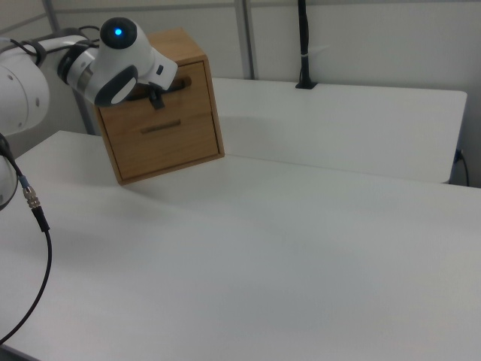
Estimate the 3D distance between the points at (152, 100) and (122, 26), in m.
0.258
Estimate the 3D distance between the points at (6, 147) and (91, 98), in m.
0.317
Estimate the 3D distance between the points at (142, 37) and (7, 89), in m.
0.317
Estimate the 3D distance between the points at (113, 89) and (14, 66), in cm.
22.7
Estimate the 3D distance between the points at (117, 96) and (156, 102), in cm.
20.2
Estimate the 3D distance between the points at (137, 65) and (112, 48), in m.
0.078
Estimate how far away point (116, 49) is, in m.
0.873
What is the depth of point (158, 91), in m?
1.154
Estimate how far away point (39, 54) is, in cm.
84.0
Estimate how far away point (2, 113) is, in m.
0.663
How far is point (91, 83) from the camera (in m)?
0.903
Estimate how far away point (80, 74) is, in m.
0.905
